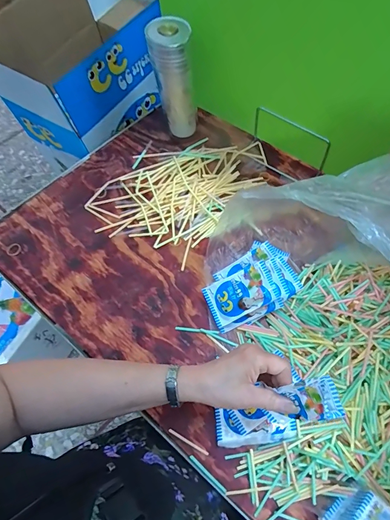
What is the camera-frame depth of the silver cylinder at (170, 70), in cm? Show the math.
Edges: (167, 16), (175, 136)
True span across the view ≈ 21.0 cm
Span in the image = √((175 − 167)² + (136 − 16)²) = 120 px
Focal length ≈ 340 px
Depth = focal length × true span ÷ span in the image = 340 × 21.0 ÷ 120 = 59.5 cm
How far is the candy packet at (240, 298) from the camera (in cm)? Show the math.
Edges: (214, 322), (270, 293)
True span across the view ≈ 9.6 cm
Span in the image = √((270 − 214)² + (322 − 293)²) = 63 px
Depth = focal length × true span ÷ span in the image = 340 × 9.6 ÷ 63 = 51.8 cm
